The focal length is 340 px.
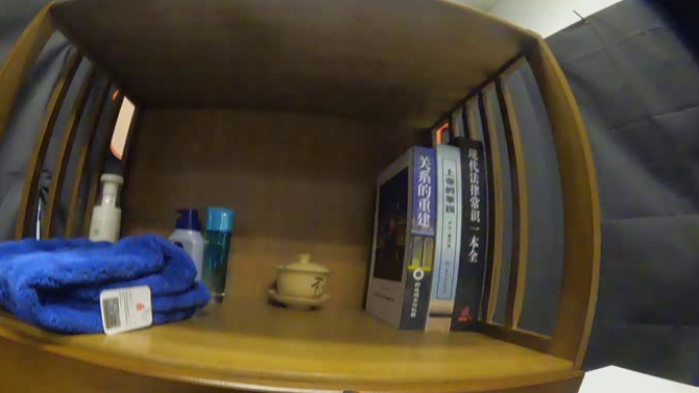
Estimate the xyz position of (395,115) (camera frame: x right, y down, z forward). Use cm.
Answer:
(9.2, -17.6, 62.4)

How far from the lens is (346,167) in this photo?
629 millimetres

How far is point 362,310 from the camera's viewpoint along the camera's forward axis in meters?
0.532

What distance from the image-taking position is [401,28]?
0.372 metres

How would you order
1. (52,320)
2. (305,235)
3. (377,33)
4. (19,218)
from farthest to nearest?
1. (305,235)
2. (377,33)
3. (19,218)
4. (52,320)

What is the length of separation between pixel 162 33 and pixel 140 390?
462mm

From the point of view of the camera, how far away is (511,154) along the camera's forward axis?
40.2 centimetres

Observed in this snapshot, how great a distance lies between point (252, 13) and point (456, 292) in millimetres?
454

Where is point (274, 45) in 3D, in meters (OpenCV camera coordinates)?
(-0.084, -0.242, 0.418)

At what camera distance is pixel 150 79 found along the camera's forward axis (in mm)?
473

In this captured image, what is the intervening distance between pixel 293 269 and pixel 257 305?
8.3 centimetres

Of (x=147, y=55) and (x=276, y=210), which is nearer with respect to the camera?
(x=147, y=55)

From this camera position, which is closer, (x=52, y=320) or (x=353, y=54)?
(x=52, y=320)

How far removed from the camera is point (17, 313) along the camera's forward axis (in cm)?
13.8

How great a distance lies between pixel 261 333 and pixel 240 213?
328 millimetres

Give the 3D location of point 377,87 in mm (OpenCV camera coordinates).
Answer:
(53, -203, 528)

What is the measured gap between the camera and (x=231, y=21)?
356 mm

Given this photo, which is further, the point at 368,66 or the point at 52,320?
the point at 368,66

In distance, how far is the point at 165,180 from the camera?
1.808ft

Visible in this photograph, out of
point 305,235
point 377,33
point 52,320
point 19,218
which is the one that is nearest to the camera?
point 52,320

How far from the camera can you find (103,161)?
1.424 feet

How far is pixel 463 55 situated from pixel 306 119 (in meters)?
0.337

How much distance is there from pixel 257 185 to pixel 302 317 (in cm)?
29.4
